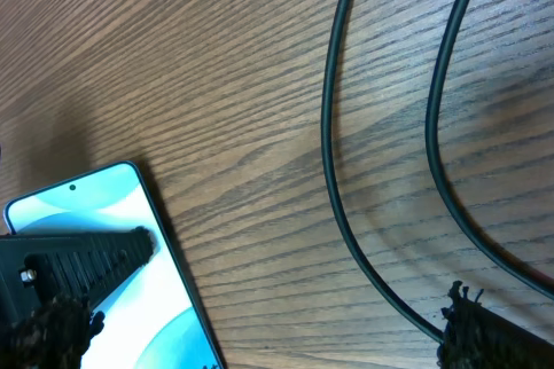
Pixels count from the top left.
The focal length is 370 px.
> What forward advance puts the fingertips level with the phone at (151, 351) in millimetres?
approx. 103 mm
> You're trying to reach the phone at (151, 351). Move left or right?
left
